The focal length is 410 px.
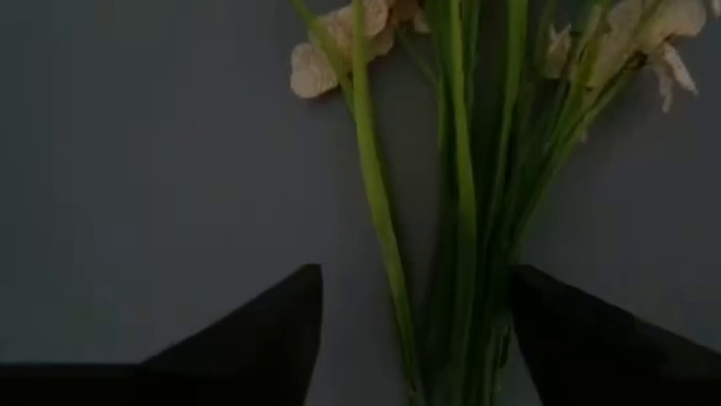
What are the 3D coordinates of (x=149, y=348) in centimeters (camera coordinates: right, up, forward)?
(-7.0, -4.9, 14.0)

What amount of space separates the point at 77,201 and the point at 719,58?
0.212 metres

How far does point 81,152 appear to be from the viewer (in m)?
0.155

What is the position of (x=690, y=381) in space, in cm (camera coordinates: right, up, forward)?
(4.2, -2.3, 5.0)

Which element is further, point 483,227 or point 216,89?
point 216,89

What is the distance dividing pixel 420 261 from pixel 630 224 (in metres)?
0.061

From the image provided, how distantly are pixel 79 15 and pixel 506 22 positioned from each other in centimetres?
15.8

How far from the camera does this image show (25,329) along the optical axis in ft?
0.495

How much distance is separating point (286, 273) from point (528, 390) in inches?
3.15

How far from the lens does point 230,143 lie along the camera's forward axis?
14.3 centimetres

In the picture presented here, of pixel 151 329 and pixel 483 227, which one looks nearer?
pixel 483 227

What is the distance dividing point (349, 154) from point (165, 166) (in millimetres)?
66

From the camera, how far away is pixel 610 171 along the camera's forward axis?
0.115 meters

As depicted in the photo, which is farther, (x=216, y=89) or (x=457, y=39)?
(x=216, y=89)

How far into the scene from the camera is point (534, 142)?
117 mm

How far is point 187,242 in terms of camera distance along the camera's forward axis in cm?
14.2

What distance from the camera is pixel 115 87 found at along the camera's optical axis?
156 millimetres

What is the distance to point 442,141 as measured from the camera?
0.125m

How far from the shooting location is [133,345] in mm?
141

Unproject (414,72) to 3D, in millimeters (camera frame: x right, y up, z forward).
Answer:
(17, 42, 133)
